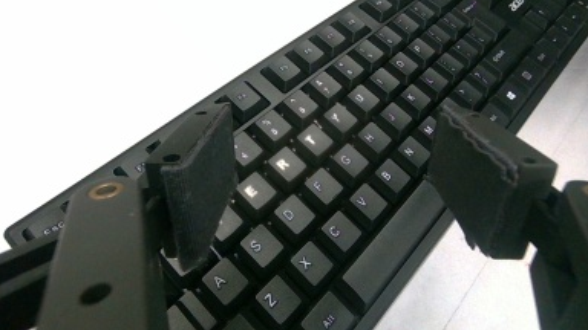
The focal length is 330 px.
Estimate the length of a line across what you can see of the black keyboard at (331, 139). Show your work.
True size ≈ 12.9 cm
Endpoints: (275, 54), (416, 267)
Size in pixels = √((416 − 275)² + (267 − 54)²) = 255 px
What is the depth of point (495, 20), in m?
0.222
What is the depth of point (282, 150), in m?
0.154
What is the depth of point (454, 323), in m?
0.150
